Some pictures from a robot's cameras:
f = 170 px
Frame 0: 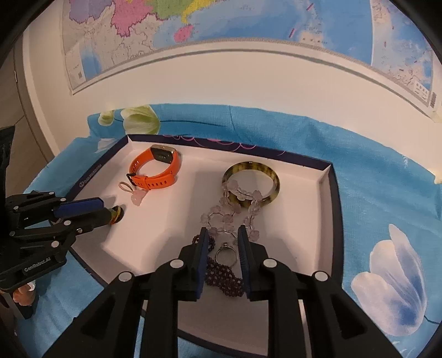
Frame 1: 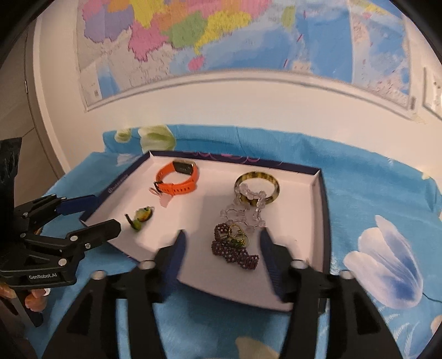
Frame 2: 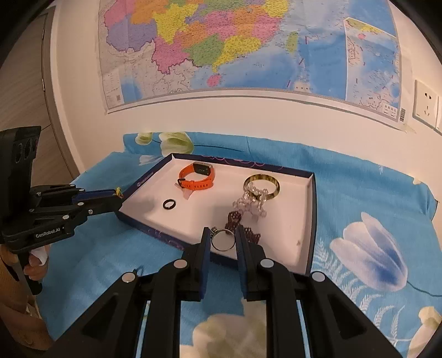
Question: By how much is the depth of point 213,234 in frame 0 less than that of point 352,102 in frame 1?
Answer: 4.9 centimetres

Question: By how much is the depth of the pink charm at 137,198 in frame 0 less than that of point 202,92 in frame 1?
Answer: 11.0 centimetres

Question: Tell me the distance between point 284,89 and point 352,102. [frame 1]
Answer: about 12.2 centimetres

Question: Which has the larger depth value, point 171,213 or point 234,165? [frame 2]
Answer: point 234,165

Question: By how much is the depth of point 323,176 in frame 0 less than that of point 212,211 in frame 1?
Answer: 3.8 centimetres

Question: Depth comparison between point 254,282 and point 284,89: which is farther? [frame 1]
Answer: point 284,89

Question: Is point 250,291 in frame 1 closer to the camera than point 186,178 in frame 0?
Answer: yes

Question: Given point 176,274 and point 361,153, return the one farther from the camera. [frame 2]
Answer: point 361,153

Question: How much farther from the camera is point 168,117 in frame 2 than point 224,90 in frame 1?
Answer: 15.5 centimetres

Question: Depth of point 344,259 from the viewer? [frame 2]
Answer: about 16.1 centimetres

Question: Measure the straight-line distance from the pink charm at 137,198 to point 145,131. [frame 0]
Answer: about 20.1 centimetres

